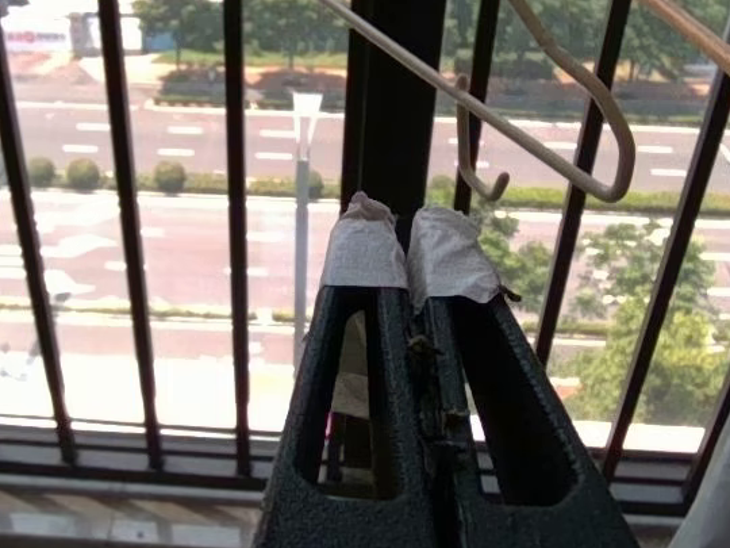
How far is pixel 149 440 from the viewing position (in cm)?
123.9

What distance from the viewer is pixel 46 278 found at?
1110 mm

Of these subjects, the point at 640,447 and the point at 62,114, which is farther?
the point at 640,447

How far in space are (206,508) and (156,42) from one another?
693mm

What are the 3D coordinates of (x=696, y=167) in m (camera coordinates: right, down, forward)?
(0.355, -0.116, 0.959)

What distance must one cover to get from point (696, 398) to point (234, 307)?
0.64m

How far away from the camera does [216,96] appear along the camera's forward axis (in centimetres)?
95.4

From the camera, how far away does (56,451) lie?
127.4 centimetres

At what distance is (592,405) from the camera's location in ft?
4.04

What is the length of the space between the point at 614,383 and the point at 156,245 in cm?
63.6

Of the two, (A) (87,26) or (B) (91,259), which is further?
(B) (91,259)

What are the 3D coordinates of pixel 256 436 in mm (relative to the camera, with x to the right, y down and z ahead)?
(-160, 234, 1275)

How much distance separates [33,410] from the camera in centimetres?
127.4

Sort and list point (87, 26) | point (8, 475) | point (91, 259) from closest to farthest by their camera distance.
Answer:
point (87, 26) < point (91, 259) < point (8, 475)

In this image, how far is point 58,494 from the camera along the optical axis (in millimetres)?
1285

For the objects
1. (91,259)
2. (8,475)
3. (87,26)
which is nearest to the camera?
(87,26)

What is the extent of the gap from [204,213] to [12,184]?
22.4 cm

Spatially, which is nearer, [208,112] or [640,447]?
[208,112]

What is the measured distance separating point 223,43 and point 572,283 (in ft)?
1.68

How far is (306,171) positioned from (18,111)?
32.9cm

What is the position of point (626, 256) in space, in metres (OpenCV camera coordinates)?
(0.311, -0.022, 1.068)

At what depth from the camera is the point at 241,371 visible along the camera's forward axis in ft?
3.79

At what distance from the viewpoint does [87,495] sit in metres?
1.29
